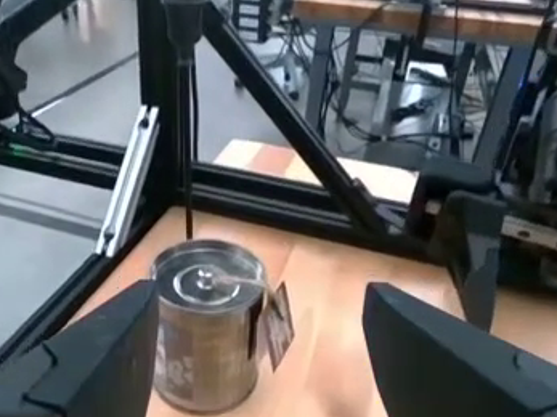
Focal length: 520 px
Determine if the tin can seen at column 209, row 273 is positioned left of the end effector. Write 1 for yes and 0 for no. 1
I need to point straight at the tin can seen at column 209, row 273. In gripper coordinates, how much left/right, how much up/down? It's 0.017 metres to the left and 0.094 metres down.
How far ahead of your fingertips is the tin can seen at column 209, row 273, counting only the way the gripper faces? 0.198 metres ahead.
